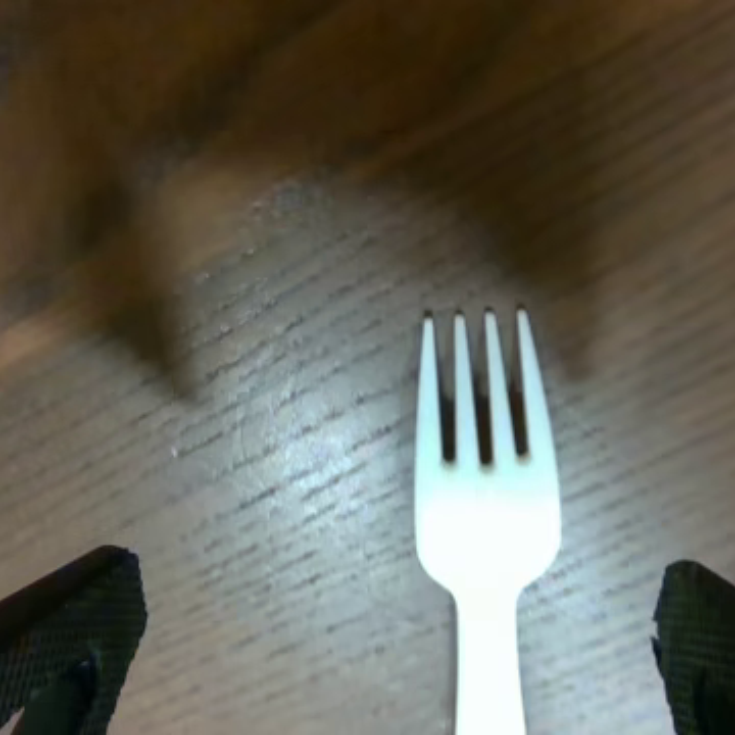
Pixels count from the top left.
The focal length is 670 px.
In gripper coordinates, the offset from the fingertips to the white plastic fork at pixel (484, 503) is 2 cm right, 0 cm up and 2 cm forward.
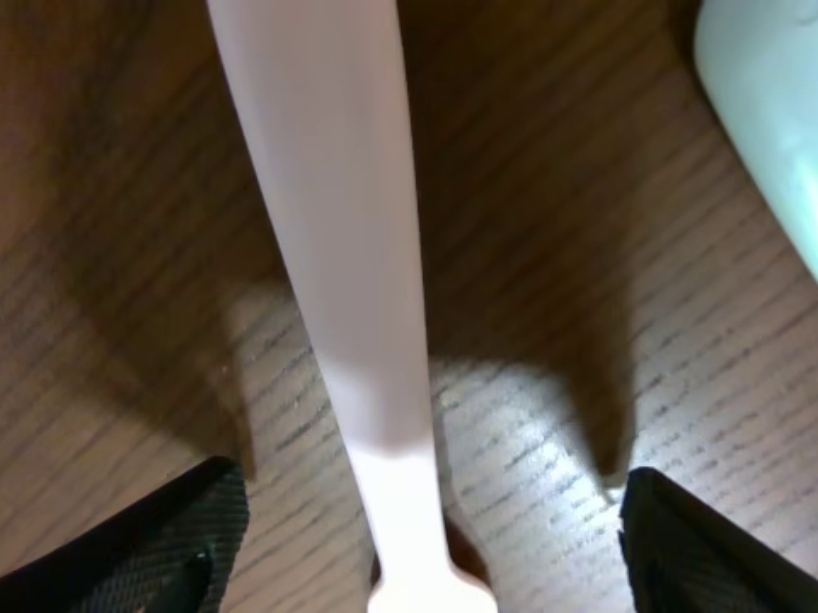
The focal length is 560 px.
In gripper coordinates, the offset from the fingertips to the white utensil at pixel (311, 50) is 1 cm left, 7 cm up and 0 cm forward.
